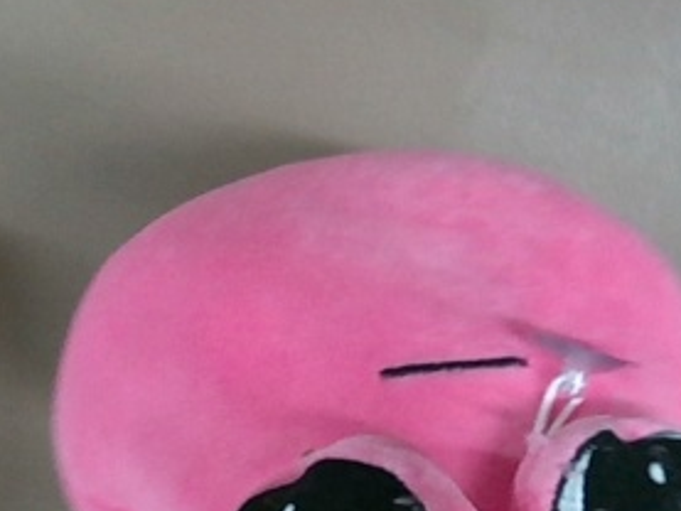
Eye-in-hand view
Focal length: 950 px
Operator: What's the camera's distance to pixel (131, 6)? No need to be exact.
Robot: About 18 in
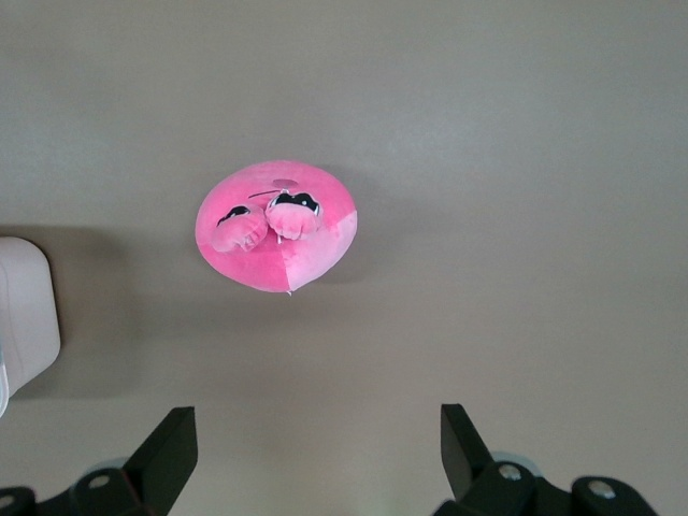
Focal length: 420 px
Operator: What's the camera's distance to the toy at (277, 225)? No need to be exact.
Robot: About 15 in
